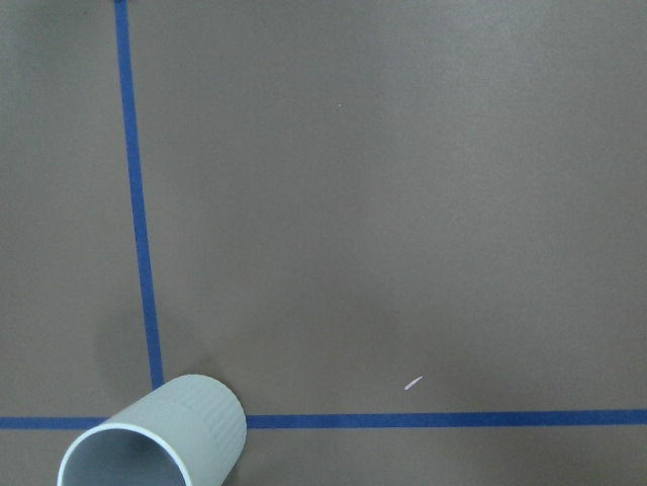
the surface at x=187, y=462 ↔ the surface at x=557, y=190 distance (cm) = 27.4
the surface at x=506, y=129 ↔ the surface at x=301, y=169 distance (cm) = 13.8
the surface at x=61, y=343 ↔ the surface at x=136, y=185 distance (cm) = 13.9
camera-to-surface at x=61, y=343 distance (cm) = 36.5
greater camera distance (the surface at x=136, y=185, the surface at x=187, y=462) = surface at x=136, y=185
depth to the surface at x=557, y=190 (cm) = 30.1
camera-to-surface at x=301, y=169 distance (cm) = 32.7
